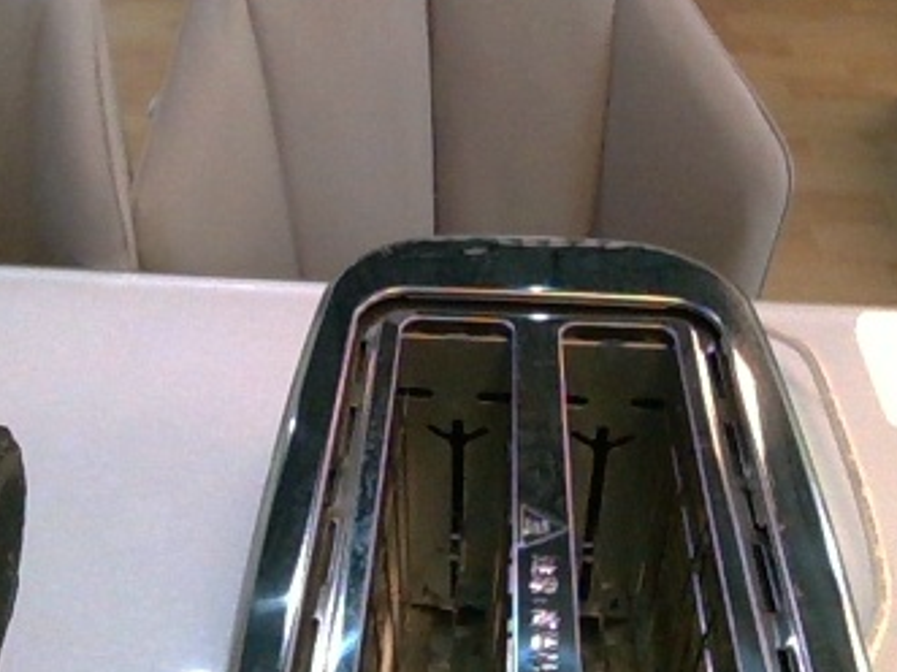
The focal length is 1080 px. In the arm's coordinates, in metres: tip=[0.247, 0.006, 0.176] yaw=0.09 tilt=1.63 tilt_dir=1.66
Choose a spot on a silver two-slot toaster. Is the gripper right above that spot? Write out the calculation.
Silver two-slot toaster: at (554, 559)
Going straight down, the gripper lands: below the picture
Offset right in the picture ≈ 0.033 m
Offset up in the picture ≈ 0.130 m
Picture right, in the arm's axes = (cos(yaw), sin(yaw)) = (cos(0.09), sin(0.09)) = (0.996, 0.090)
Picture up, in the arm's axes = (-sin(yaw), cos(yaw)) = (-0.090, 0.996)
Move = offset right × picture right + offset up × picture up = 0.033 × (0.996, 0.090) + 0.130 × (-0.090, 0.996) = (0.021, 0.132) m
New position = tip + move = (0.247, 0.006) + (0.021, 0.132) = (0.268, 0.138) m
Distance to move = √(0.021² + 0.132²) = 0.134 m
Lined up (within 0.02 m)? 0.134 ≥ 0.02, so no
